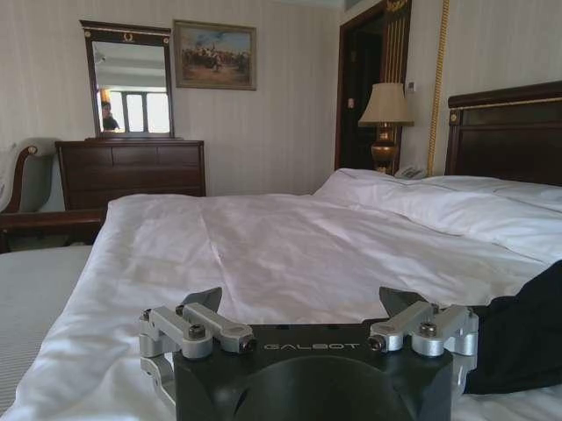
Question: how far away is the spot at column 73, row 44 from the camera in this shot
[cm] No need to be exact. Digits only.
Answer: 299

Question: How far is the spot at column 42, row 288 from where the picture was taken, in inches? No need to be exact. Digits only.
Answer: 42

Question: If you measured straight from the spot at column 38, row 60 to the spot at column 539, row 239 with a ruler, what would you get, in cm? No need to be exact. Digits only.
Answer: 370

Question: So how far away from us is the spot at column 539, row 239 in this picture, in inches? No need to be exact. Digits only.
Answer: 34

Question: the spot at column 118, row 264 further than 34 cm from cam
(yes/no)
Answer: Yes

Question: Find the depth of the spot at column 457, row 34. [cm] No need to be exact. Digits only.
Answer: 232

